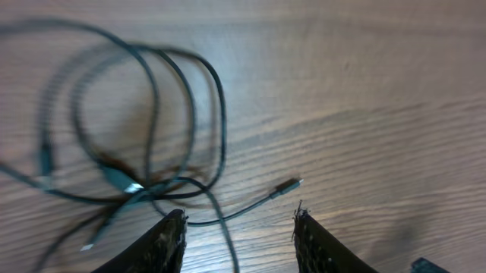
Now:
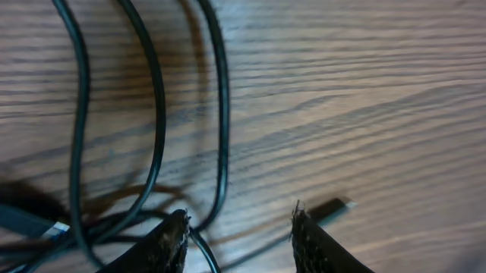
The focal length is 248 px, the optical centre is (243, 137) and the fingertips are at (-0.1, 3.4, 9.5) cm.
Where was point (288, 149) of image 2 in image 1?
[260, 146]
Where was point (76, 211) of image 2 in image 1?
[145, 179]
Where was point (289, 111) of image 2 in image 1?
[258, 124]
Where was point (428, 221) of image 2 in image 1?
[362, 199]
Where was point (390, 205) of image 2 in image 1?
[331, 185]
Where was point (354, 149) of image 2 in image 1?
[300, 146]
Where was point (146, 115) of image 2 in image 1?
[184, 126]
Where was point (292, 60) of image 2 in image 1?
[257, 97]
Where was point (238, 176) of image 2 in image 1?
[231, 162]
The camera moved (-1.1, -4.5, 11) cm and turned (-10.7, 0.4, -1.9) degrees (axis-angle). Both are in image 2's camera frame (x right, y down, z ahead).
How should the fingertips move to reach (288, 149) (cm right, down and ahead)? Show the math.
Match in image 1: (260, 146)
Lens distortion: small
Without the rotation = (260, 146) rotated by (10.7, -0.4, 1.9) degrees = (259, 100)
Parallax in y = 100 - 149 = -49 px
Pixels from centre = 100 - 137 = -37 px
Depth = (focal length · move down - pixels from centre · move ahead) / parallax = (248 · (-4.5) - (-37) · 11) / (-49) = (-1116 - (-407)) / (-49) = -709 / (-49) = 14.5 cm
Right of the camera = (x - centre x) · depth / focal length = (288 - 243) · 14.5 / 248 = 2.6 cm
Down from the camera = (y - centre y) · depth / focal length = (149 - 137) · 14.5 / 248 = 0.7 cm
From the fingertips = (right, down, depth) - fingertips = (2.6, 0.7, 14.5) - (-0.1, 3.4, 9.5) = (2.7, -2.7, 5.0) cm
Is that point where the fingertips would close? no
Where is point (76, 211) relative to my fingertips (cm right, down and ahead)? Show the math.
Match in image 1: (145, 179)
Lens distortion: small
Without the rotation = (145, 179) rotated by (10.7, -0.4, 1.9) degrees = (144, 129)
Parallax in y = 129 - 211 = -82 px
Pixels from centre = 129 - 137 = -8 px
Depth = (focal length · move down - pixels from centre · move ahead) / parallax = (248 · (-4.5) - (-8) · 11) / (-82) = (-1116 - (-88)) / (-82) = -1028 / (-82) = 12.5 cm
Right of the camera = (x - centre x) · depth / focal length = (76 - 243) · 12.5 / 248 = -8.4 cm
Down from the camera = (y - centre y) · depth / focal length = (211 - 137) · 12.5 / 248 = 3.7 cm
From the fingertips = (right, down, depth) - fingertips = (-8.4, 3.7, 12.5) - (-0.1, 3.4, 9.5) = (-8.3, 0.3, 3.0) cm
Is that point where the fingertips would close? no
